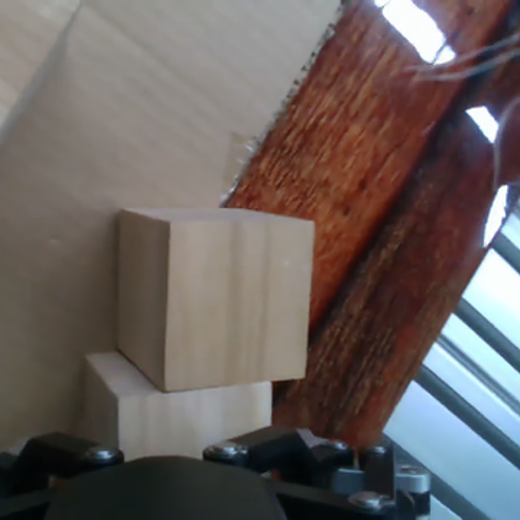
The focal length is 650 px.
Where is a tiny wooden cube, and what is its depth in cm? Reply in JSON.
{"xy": [214, 262], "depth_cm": 22.8}
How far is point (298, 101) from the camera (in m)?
0.302
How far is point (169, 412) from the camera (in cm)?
22.9
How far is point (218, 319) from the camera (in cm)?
23.1
